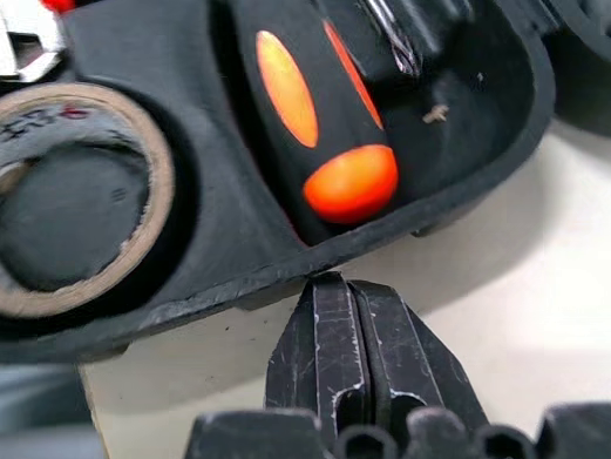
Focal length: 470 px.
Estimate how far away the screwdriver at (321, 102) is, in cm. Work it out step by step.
Actual size ≈ 2.5 cm
Edge pixels: (261, 123), (365, 87)
Size in the image = √((365 − 261)² + (123 − 87)²) = 110 px
Distance from the camera = focal length × actual size / size in the image = 470 × 2.5 / 110 = 10.7 cm
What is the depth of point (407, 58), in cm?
11.7
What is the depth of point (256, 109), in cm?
10.8
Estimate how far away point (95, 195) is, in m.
0.11
